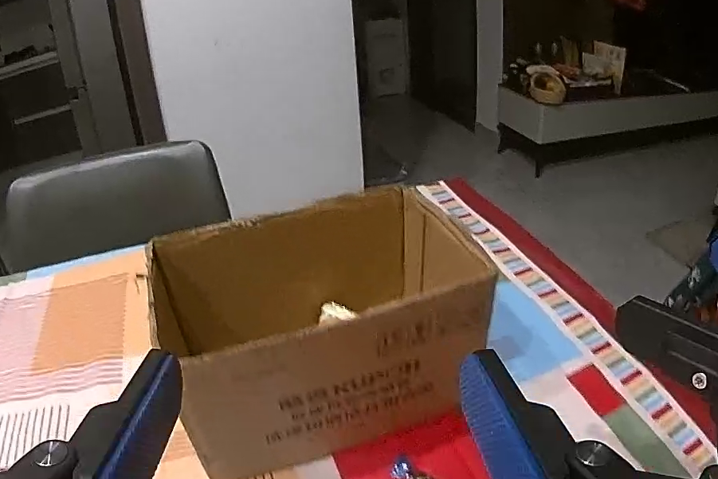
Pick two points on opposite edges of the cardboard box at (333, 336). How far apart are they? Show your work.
True span ≈ 20.0 cm
Endpoints: (300, 209), (362, 442)
Span in the image = √((362 − 300)² + (442 − 209)²) = 241 px
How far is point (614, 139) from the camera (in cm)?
252.8
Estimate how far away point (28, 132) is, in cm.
292.2
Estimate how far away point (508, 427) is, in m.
0.087
